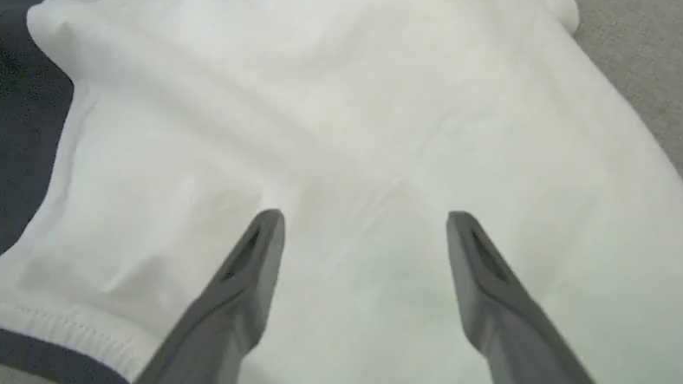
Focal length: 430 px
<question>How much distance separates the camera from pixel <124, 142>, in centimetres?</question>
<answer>18.7 cm.</answer>
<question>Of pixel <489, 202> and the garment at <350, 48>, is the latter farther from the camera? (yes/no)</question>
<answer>Yes.</answer>
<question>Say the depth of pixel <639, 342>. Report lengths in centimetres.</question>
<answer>12.4 cm.</answer>
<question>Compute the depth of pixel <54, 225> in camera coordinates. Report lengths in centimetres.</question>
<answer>17.7 cm.</answer>
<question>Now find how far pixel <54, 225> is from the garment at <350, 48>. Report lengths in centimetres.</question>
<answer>14.1 cm.</answer>
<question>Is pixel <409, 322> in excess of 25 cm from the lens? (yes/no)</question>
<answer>No.</answer>
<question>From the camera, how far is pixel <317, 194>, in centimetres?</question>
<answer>16.3 cm.</answer>
